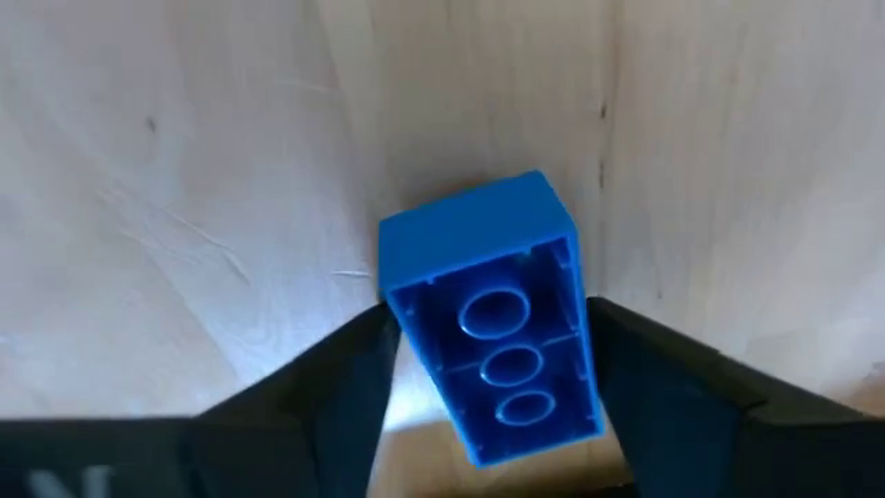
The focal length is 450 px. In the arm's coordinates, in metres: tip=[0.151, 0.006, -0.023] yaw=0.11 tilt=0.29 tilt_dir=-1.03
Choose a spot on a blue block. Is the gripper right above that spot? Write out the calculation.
Blue block: pixel (491, 336)
Spot straight below the gripper: (487, 325)
Offset right in the picture ≈ -0.003 m
Offset up in the picture ≈ 0.016 m, after correcting for the viewing angle (in raw pixels, the point is below the landing spot)
Picture right, in the arm's axes = (cos(yaw), sin(yaw)) = (cos(0.11), sin(0.11)) = (0.994, 0.110)
Picture up, in the arm's axes = (-sin(yaw), cos(yaw)) = (-0.110, 0.994)
Move = offset right × picture right + offset up × picture up = -0.003 × (0.994, 0.110) + 0.016 × (-0.110, 0.994) = (-0.005, 0.016) m
Goal = tip + move = (0.151, 0.006) + (-0.005, 0.016) = (0.146, 0.022) m
Length of the move = √((-0.005)² + 0.016²) = 0.017 m
Lined up (within 0.02 m)? 0.017 < 0.02, so yes
